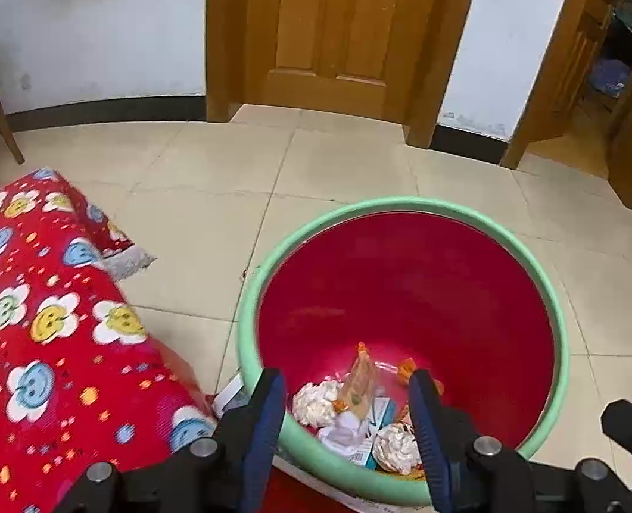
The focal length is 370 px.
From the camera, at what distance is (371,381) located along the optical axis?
0.42 m

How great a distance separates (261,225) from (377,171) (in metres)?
0.52

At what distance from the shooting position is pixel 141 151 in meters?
1.35

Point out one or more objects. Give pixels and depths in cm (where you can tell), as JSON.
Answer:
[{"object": "red flowered tablecloth", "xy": [16, 342]}, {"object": "orange snack wrapper", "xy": [360, 382], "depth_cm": 40.5}]

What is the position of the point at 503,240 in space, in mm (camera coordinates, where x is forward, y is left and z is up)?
(282, -158, 16)

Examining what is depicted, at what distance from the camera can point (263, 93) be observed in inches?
63.32

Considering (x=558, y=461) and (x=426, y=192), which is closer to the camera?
(x=558, y=461)

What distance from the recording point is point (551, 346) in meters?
0.23

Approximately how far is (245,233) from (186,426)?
0.93m

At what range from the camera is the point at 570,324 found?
0.90 meters

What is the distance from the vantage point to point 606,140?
2.12 metres

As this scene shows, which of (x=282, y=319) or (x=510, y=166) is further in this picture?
(x=510, y=166)

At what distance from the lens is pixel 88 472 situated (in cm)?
6.2

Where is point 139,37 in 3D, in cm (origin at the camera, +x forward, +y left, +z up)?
(124.3, 77.8, 95.0)

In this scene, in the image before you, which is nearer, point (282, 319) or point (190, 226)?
point (282, 319)

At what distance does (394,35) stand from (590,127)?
208.1 cm

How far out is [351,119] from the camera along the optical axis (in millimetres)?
1620

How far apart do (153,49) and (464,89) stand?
1.31 metres
